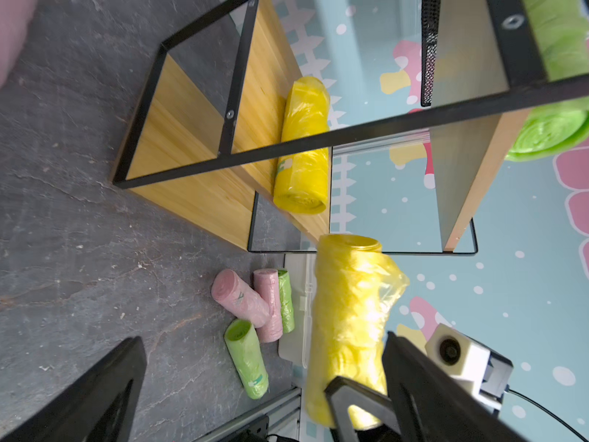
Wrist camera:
If the gripper were to line up with the yellow roll at [361, 281], would it shift left or right?
[a] right
[b] left
Answer:
a
How far past the fingertips, in the pointing direction, is the green roll at [240, 335]?
[a] 16.0 centimeters
[b] 23.4 centimeters
[c] 10.9 centimeters
Answer:
b
Distance between end-effector fingertips and the pink roll at [231, 290]?
[a] 51.6 centimeters
[b] 31.2 centimeters
Answer:
b
Where is the green roll at [240, 335] left-right relative to the gripper fingers, and how far?
[a] 3.4 centimeters to the left
[b] 3.4 centimeters to the right
Answer:
a
What's the remaining forward stroke to the yellow roll at [361, 281]?
[a] 4.4 centimeters
[b] 6.9 centimeters
[c] 2.8 centimeters
Answer:
b
